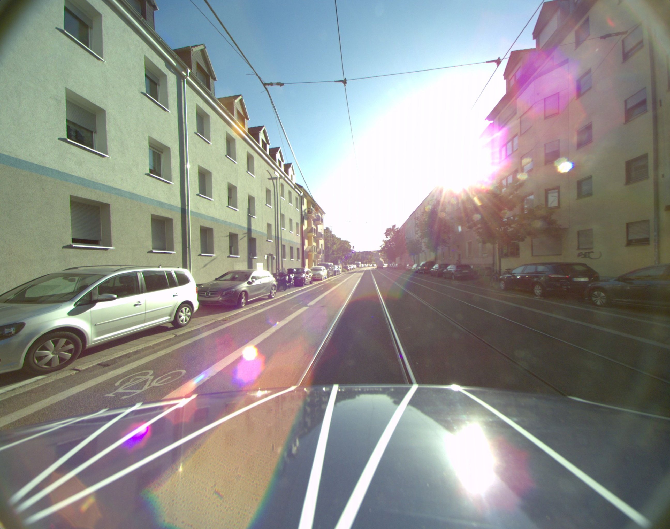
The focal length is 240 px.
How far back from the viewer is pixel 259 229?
18.4 m

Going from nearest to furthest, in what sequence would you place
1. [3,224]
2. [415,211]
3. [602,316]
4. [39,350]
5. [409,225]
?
[39,350] < [3,224] < [602,316] < [415,211] < [409,225]

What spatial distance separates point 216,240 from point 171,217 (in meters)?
3.06

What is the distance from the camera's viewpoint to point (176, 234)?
10.5 metres

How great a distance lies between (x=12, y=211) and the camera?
566 centimetres

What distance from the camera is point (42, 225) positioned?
20.2ft

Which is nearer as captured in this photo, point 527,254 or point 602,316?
point 602,316

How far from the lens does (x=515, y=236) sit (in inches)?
567

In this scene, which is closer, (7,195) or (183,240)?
(7,195)

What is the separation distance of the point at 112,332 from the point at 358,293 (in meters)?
10.5

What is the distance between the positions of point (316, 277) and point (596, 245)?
63.3 ft

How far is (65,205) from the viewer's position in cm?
666

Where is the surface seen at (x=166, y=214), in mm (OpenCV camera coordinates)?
(-7208, -2218, 9984)

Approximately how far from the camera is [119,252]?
318 inches

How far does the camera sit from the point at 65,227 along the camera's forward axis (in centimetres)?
664

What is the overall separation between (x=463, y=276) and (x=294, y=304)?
643 inches

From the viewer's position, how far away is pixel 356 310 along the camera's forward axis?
28.5 ft

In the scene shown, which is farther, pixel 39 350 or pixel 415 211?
pixel 415 211

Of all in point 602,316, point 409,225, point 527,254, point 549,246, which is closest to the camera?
point 602,316

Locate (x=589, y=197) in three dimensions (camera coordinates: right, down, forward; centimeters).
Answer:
(1315, -363, 1222)

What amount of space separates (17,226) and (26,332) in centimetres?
447

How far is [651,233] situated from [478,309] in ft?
27.3

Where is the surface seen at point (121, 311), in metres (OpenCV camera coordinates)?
(-4.29, 0.88, 4.69)
